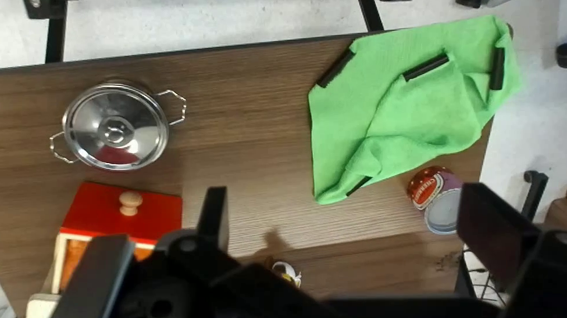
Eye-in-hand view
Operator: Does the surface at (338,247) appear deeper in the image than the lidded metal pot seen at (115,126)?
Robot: yep
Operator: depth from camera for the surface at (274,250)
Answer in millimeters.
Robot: Somewhere near 588 mm.
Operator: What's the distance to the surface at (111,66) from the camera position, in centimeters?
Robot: About 42.7 cm.
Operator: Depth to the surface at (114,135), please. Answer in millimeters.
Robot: Somewhere near 437 mm.
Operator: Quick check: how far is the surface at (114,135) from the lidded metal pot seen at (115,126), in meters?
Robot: The distance is about 0.010 m.
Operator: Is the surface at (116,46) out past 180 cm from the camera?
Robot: nope
